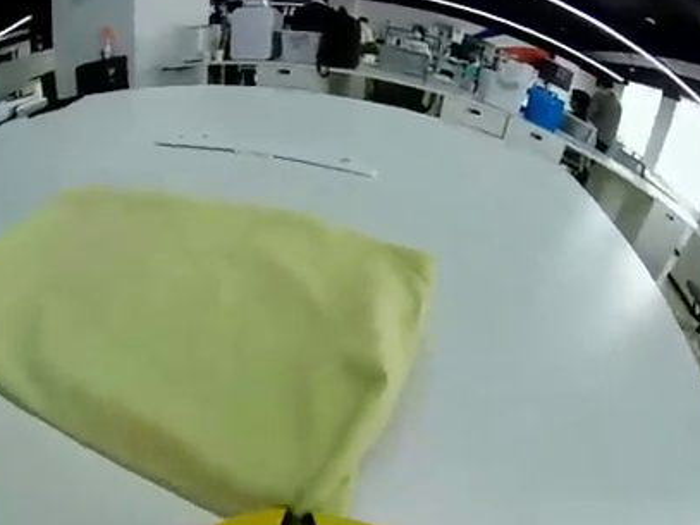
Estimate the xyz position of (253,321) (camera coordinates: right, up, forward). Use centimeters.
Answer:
(-5.1, -3.1, 18.7)

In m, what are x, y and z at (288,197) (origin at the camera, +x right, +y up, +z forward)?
(-0.056, 0.062, 0.335)

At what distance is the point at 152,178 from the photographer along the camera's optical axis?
34.6 cm

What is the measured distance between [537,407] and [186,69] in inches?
122.20

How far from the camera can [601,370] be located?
0.22 m

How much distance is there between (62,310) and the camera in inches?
6.55

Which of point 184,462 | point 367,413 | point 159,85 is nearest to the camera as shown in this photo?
point 184,462

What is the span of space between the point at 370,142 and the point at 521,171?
31.5 cm

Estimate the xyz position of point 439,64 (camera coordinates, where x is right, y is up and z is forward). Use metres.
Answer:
(1.505, 3.206, 5.105)

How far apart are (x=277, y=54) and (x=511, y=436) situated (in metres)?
2.56

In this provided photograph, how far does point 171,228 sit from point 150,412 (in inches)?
6.49

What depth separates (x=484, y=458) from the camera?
5.83 inches

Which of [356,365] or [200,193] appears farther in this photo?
[200,193]

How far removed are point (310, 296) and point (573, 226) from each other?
0.44 meters

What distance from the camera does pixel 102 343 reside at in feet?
0.51

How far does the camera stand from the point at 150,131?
507 mm

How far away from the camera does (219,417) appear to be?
0.445 ft

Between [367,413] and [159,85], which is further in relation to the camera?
[159,85]

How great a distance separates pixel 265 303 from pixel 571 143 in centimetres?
248.1

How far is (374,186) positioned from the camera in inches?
15.44

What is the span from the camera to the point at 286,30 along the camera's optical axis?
6.686ft

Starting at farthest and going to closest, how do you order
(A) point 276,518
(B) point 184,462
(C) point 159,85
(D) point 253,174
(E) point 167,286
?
1. (C) point 159,85
2. (D) point 253,174
3. (E) point 167,286
4. (B) point 184,462
5. (A) point 276,518

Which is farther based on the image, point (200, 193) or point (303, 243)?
point (200, 193)
